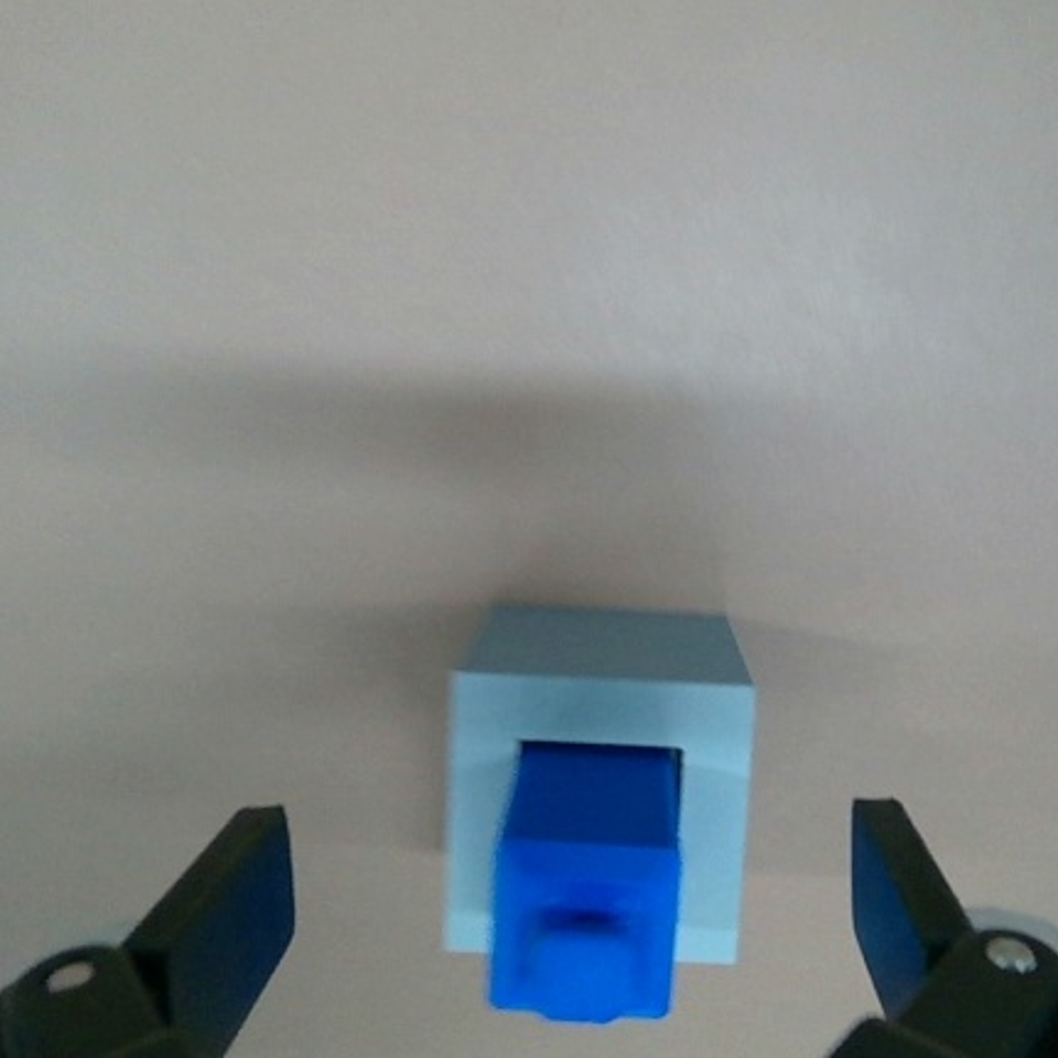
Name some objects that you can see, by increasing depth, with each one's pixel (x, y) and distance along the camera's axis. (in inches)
1. blue block: [587, 857]; 8.9 in
2. light blue box: [533, 673]; 11.1 in

